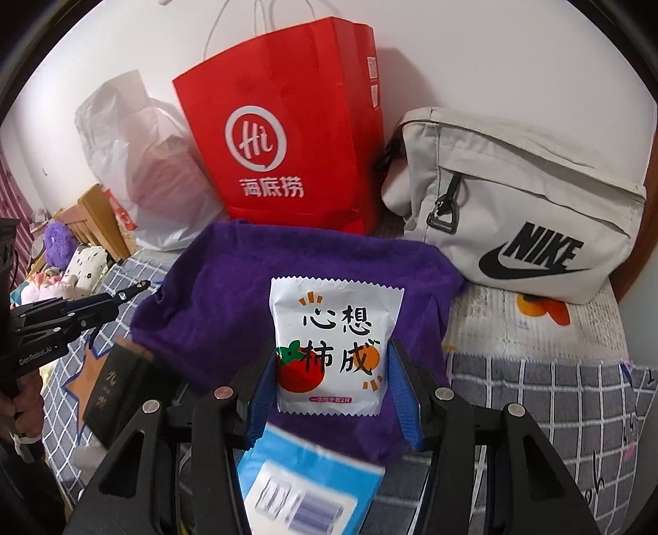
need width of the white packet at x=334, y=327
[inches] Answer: 1.9
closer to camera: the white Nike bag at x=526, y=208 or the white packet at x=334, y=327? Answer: white packet
